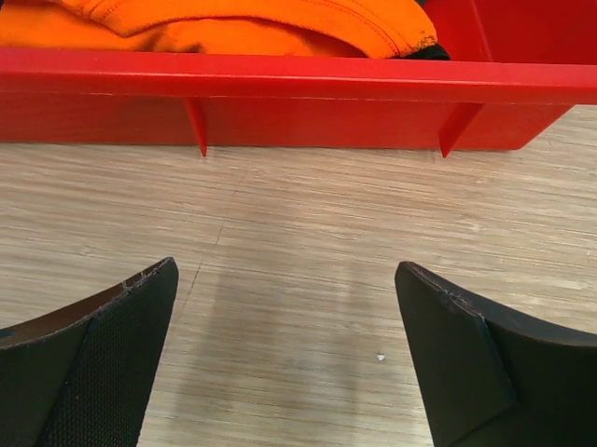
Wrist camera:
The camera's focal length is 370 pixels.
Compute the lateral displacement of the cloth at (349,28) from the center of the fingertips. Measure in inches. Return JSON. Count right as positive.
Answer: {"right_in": 1.3}
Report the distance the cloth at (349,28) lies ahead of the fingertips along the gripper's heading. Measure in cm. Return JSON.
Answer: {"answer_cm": 12.8}
